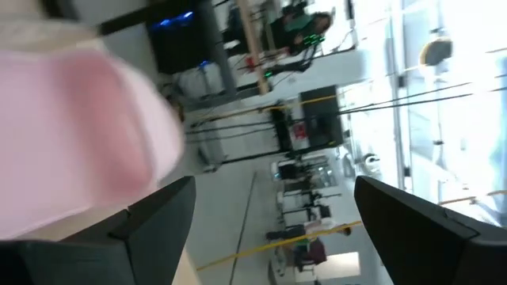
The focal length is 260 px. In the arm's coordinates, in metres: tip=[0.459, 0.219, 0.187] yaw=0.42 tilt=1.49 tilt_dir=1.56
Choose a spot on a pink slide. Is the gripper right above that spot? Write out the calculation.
Pink slide: at (71, 135)
Going straight down, the gripper lands at: (6, 222)
Gap right in the image ~ 0.001 m
Gap up in the image ~ 0.066 m
Image right, in the arm's axes = (cos(yaw), sin(yaw)) = (cos(0.42), sin(0.42)) = (0.913, 0.408)
Image up, in the arm's axes = (-sin(yaw), cos(yaw)) = (-0.408, 0.913)
Move = gap right * image right + gap up * image up = 0.001 * (0.913, 0.408) + 0.066 * (-0.408, 0.913) = (-0.026, 0.061) m
New position = tip + move = (0.459, 0.219) + (-0.026, 0.061) = (0.433, 0.280) m
Distance to move = sqrt((-0.026)**2 + 0.061**2) = 0.066 m
Lined up (within 0.02 m)? 0.066 >= 0.02, so no
